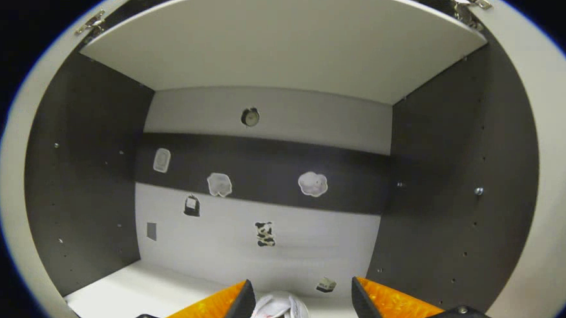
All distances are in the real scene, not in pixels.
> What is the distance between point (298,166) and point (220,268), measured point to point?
26.8cm
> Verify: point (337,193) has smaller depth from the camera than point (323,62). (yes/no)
no
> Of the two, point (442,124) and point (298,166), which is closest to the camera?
point (442,124)
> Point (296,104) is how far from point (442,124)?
23.8cm
